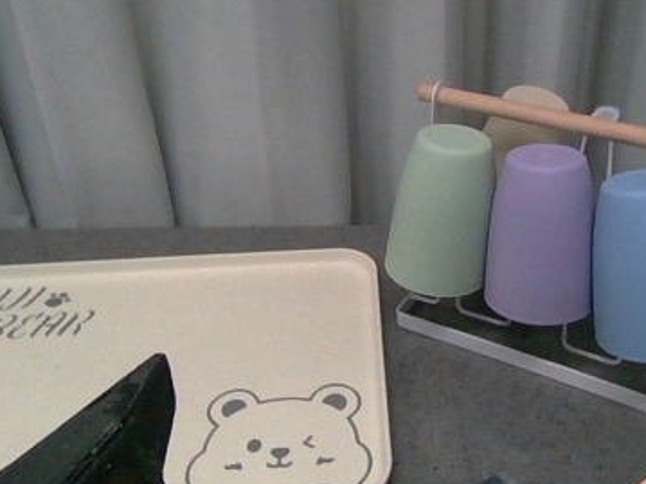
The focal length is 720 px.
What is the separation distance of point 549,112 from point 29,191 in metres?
0.504

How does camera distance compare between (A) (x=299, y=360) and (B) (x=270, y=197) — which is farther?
(B) (x=270, y=197)

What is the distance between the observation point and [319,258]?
64.2 centimetres

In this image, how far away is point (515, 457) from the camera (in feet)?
1.464

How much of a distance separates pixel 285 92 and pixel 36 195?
0.904ft

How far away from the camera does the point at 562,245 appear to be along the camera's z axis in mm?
437

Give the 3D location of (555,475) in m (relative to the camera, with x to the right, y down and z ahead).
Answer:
(0.142, 0.143, 0.431)

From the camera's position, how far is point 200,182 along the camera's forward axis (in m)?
0.699

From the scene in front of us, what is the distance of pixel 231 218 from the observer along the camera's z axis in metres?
0.716

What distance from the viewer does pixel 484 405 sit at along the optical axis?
48.6 centimetres

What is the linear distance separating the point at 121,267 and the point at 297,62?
0.237 meters

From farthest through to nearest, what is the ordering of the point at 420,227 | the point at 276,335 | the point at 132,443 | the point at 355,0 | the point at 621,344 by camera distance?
the point at 355,0 → the point at 276,335 → the point at 420,227 → the point at 621,344 → the point at 132,443

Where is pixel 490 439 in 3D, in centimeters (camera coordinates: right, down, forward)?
(10.9, 12.8, 46.1)

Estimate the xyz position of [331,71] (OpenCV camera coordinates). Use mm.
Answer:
(9, -150, 627)

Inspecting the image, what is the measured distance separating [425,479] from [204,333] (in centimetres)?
21.8

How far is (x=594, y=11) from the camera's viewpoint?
2.001 feet

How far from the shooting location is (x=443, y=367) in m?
0.522

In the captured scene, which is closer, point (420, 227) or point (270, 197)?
point (420, 227)

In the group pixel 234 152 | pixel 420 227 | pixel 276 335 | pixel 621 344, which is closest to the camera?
pixel 621 344

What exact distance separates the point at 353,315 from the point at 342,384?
79 mm

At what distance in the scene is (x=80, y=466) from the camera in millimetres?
80

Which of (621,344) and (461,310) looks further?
(461,310)

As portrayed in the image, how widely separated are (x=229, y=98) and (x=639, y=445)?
1.411ft
